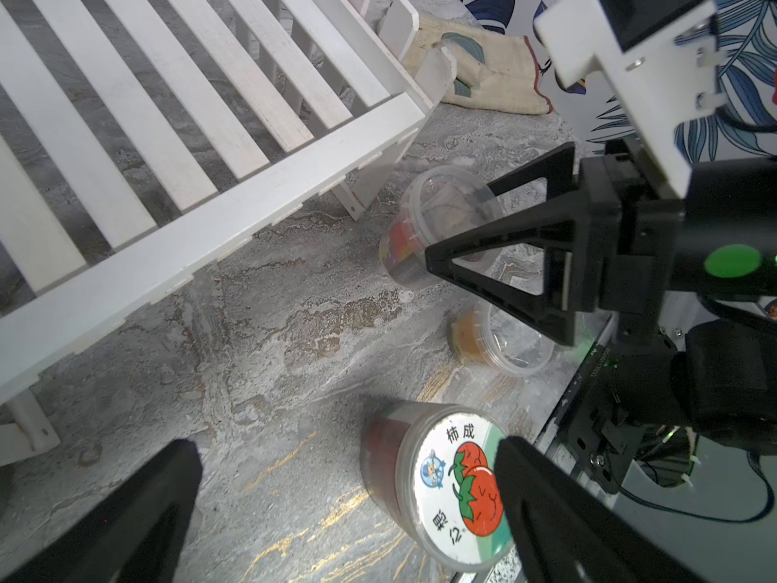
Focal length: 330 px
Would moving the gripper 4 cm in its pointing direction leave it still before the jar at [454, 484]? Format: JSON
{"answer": true}
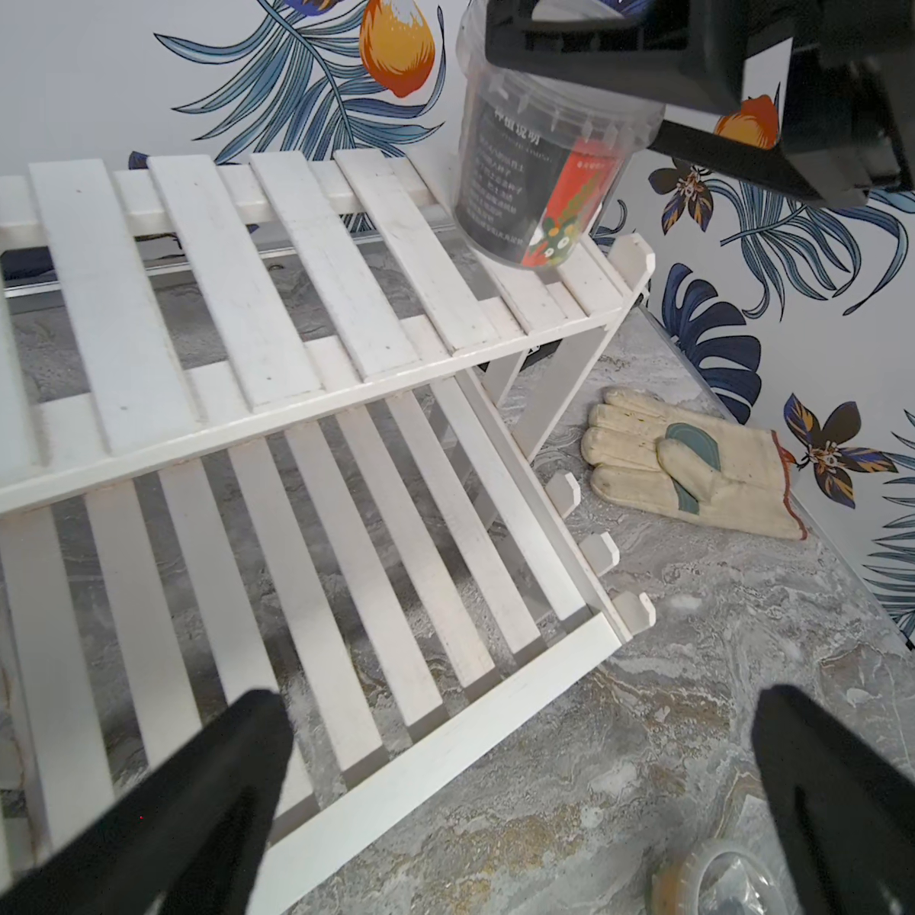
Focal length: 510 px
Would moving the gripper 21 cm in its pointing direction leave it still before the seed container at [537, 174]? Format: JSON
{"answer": false}
